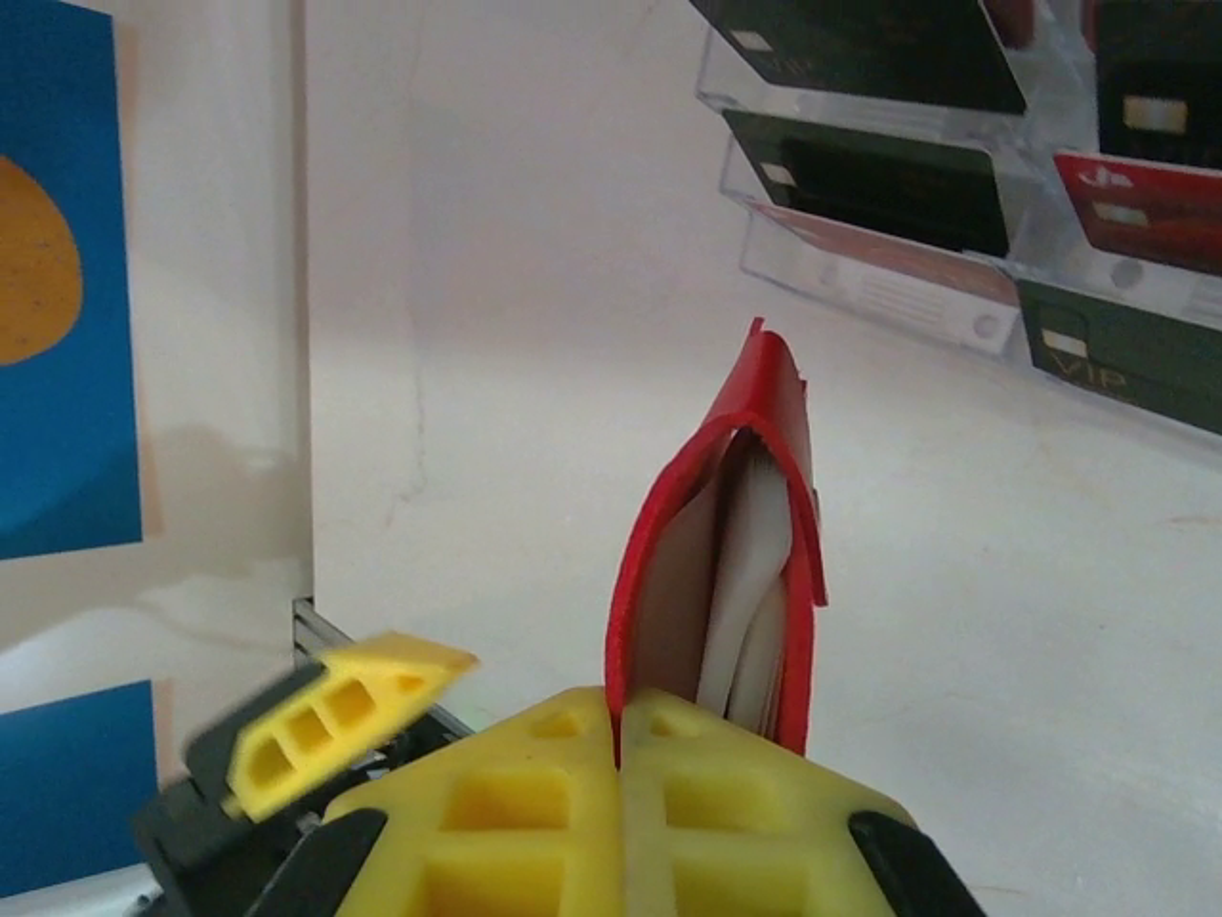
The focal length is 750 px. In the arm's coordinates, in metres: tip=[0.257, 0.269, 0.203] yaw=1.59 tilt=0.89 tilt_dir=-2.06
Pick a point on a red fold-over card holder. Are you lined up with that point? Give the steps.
Red fold-over card holder: at (711, 497)
Going straight down, the gripper lands at: (710, 689)
Gap right in the image ~ 0.000 m
Gap up in the image ~ 0.028 m
Image right, in the arm's axes = (cos(yaw), sin(yaw)) = (cos(1.59), sin(1.59)) = (-0.019, 1.000)
Image up, in the arm's axes = (-sin(yaw), cos(yaw)) = (-1.000, -0.019)
Move = gap right * image right + gap up * image up = 0.000 * (-0.019, 1.000) + 0.028 * (-1.000, -0.019) = (-0.028, -0.001) m
Target = tip + move = (0.257, 0.269) + (-0.028, -0.001) = (0.229, 0.268) m
Distance to move = sqrt((-0.028)**2 + (-0.001)**2) = 0.028 m
Lined up (within 0.02 m)? 0.028 >= 0.02, so no
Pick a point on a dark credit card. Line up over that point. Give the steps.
Dark credit card: at (898, 186)
Going straight down, the gripper lands at: (710, 689)
Gap right in the image ~ -0.035 m, after correcting for the viewing angle (in raw pixels, the point is right of the landing spot)
Gap up in the image ~ 0.100 m
Image right, in the arm's axes = (cos(yaw), sin(yaw)) = (cos(1.59), sin(1.59)) = (-0.019, 1.000)
Image up, in the arm's axes = (-sin(yaw), cos(yaw)) = (-1.000, -0.019)
Move = gap right * image right + gap up * image up = -0.035 * (-0.019, 1.000) + 0.100 * (-1.000, -0.019) = (-0.099, -0.037) m
Target = tip + move = (0.257, 0.269) + (-0.099, -0.037) = (0.158, 0.232) m
Distance to move = sqrt((-0.099)**2 + (-0.037)**2) = 0.106 m
Lined up to begin with (within 0.02 m)? 0.106 >= 0.02, so no
